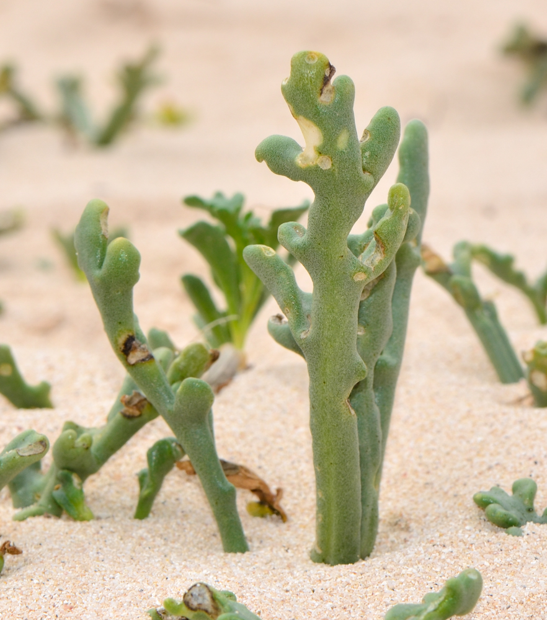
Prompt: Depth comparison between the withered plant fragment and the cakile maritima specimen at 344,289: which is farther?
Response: withered plant fragment

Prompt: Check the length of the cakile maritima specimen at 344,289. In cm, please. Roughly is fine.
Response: 7

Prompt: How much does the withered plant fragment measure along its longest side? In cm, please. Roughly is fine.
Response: 2

